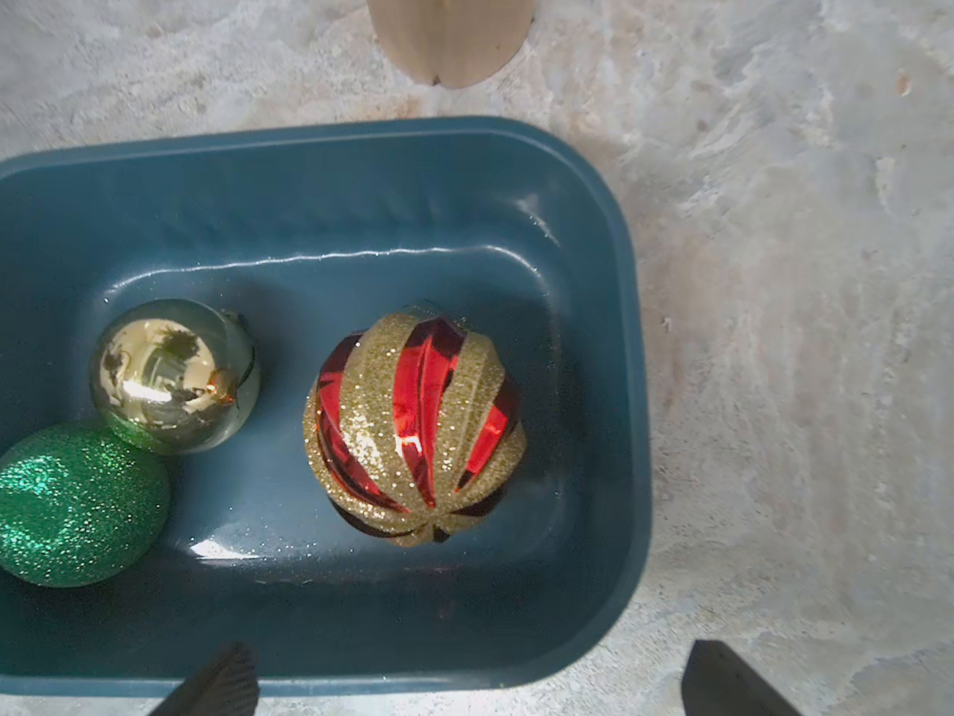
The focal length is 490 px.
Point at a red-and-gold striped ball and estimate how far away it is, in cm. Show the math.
Position in the image: (414, 432)
Edges: (363, 332), (467, 528)
Size in the image = √((467 − 363)² + (528 − 332)²) = 222 px
Actual size ≈ 6.8 cm
Distance = focal length × actual size ÷ size in the image = 490 × 6.8 ÷ 222 = 15.0 cm
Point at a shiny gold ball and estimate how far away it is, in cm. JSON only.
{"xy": [175, 370], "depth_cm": 18.4}
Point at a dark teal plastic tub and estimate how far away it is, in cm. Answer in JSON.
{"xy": [311, 230], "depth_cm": 21.4}
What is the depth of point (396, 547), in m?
0.215
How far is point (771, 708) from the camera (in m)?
0.073
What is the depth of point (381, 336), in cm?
16.0
